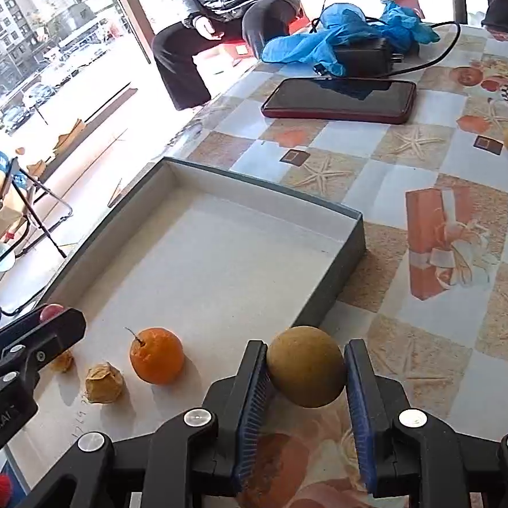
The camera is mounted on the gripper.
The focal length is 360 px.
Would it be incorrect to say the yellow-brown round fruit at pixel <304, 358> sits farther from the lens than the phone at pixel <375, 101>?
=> Yes
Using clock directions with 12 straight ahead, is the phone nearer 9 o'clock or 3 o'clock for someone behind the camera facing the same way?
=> 3 o'clock
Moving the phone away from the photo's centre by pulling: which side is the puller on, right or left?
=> Right
